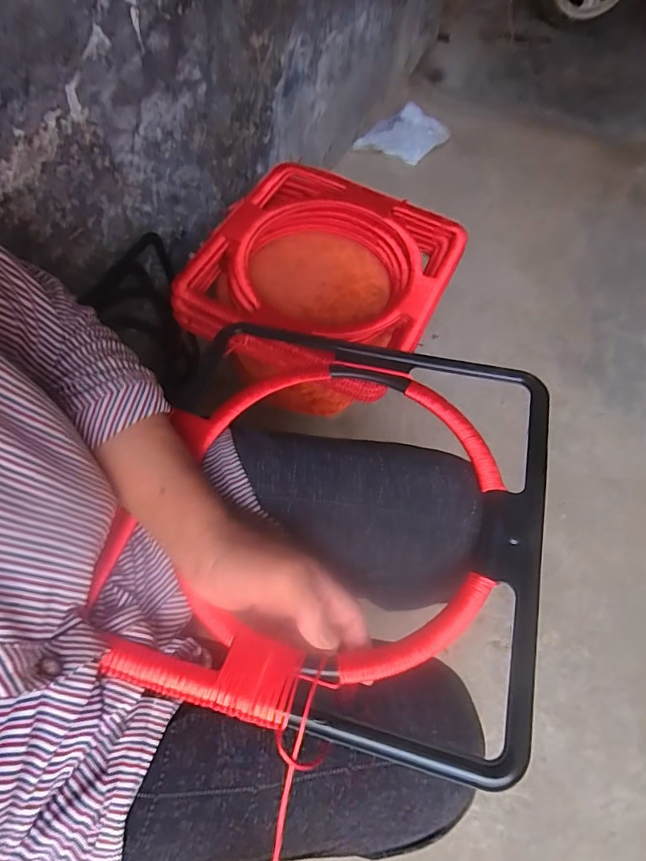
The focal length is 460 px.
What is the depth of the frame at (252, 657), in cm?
36.9
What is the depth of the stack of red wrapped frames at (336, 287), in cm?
68.7
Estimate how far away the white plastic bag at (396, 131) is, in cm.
134.8
